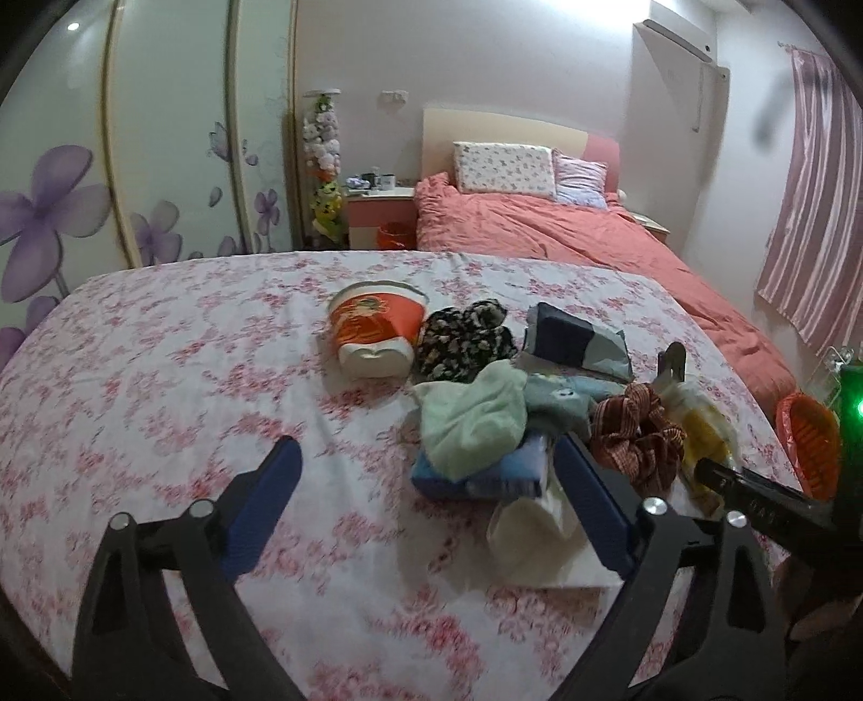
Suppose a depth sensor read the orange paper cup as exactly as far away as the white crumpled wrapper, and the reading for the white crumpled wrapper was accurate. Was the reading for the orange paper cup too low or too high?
Too low.
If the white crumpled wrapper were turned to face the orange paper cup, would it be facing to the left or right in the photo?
Left.
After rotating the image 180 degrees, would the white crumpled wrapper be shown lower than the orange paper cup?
No.
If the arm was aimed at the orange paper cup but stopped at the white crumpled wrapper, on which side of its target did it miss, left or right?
Right.
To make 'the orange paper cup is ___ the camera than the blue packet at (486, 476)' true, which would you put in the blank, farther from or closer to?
Farther from.
